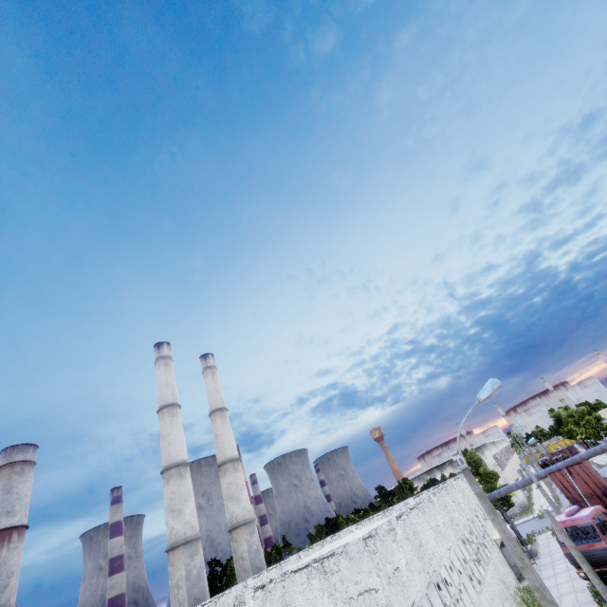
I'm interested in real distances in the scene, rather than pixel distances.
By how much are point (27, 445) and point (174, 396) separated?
50250 millimetres

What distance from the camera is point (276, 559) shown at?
122 ft

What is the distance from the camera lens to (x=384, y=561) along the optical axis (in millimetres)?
12555

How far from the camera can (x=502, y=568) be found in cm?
2327

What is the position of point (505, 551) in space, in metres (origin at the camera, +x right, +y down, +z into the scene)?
(17.08, 20.91, 25.59)

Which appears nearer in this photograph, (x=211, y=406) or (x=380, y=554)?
(x=380, y=554)

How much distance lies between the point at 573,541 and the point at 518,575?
26.7 ft

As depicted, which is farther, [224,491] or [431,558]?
[224,491]

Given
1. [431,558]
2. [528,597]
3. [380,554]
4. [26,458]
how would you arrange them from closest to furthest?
[380,554] → [431,558] → [528,597] → [26,458]

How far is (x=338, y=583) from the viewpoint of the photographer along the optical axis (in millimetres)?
12234

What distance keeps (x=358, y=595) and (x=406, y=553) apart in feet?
12.0

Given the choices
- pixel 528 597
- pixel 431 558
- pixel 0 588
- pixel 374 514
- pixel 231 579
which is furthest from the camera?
pixel 0 588

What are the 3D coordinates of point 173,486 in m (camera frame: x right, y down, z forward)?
(-11.93, 16.70, 27.77)

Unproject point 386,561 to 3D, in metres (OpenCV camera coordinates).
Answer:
(3.46, 10.73, 12.65)

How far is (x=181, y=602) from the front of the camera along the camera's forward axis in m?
22.9

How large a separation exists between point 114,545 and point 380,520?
78882 mm

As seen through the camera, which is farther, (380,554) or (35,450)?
(35,450)

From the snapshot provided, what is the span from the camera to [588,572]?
17.5 meters

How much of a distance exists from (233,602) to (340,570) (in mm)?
6210

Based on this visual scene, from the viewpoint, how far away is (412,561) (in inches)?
555

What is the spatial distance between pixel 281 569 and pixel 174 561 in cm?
1095

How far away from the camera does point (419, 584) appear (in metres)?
13.5

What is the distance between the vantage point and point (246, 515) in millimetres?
31125
